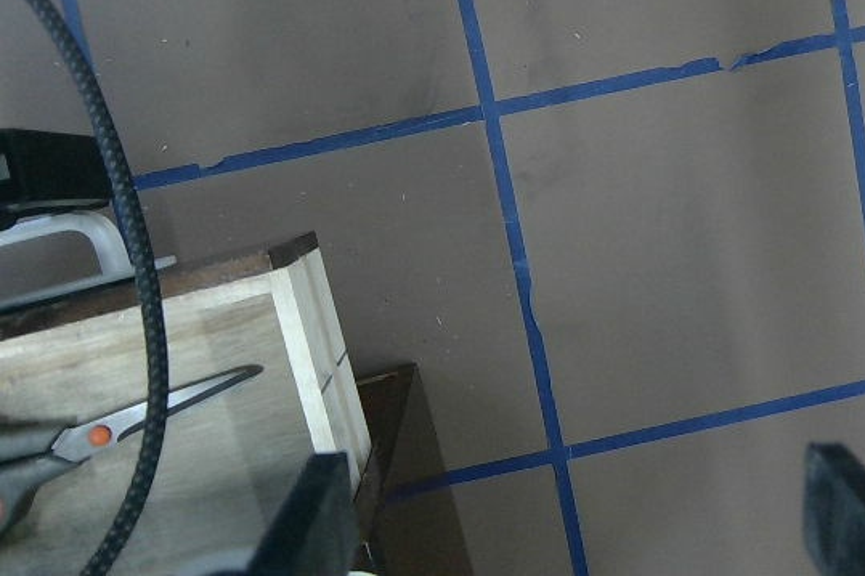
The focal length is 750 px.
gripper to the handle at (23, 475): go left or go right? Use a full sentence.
The lateral correction needed for the handle at (23, 475) is to the left.
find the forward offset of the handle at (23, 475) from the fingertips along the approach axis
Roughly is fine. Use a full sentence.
The axial distance from the jaws to the handle at (23, 475) is 0.17 m.
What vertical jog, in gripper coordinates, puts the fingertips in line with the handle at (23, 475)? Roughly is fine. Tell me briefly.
Shift 0.09 m down.
